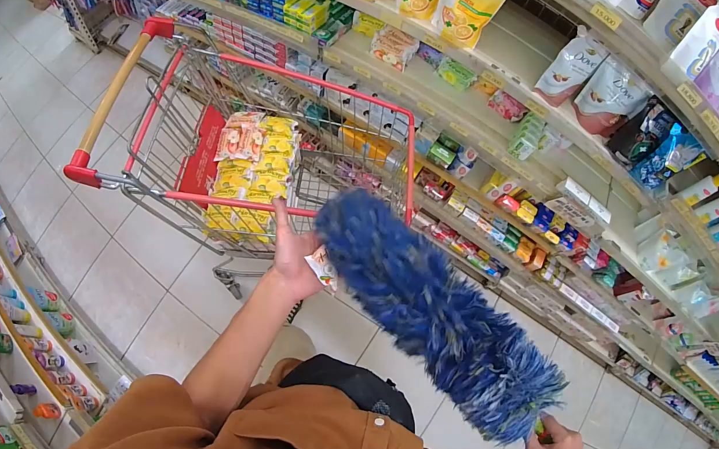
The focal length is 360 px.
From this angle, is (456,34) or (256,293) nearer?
(256,293)

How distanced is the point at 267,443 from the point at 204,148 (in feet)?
2.261

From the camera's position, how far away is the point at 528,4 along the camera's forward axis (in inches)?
27.69

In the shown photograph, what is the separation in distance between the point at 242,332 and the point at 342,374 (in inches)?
5.91

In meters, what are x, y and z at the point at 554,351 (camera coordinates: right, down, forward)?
(0.885, 0.574, 1.367)

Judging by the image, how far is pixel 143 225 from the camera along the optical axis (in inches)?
48.40

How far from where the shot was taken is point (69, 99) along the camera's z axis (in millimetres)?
1293

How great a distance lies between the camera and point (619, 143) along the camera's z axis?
571mm

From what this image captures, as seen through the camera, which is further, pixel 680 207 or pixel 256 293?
pixel 680 207

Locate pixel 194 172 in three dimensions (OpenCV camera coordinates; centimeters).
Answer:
(-37.2, -11.7, 73.7)

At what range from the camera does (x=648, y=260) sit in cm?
71.7

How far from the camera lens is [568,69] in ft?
1.745

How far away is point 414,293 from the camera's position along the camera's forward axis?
41.3 centimetres

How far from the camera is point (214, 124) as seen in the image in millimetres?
799

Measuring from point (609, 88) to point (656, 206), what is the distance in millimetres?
285

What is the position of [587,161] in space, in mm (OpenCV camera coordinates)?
(630, -171, 827)

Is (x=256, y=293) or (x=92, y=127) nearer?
(x=256, y=293)

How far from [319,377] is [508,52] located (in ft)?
2.300

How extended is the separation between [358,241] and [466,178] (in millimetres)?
659

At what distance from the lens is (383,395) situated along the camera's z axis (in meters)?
0.453

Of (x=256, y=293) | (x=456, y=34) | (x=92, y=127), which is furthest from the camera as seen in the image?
(x=456, y=34)

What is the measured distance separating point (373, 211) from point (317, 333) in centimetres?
90.4

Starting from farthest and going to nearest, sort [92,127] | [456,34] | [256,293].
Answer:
[456,34] → [92,127] → [256,293]
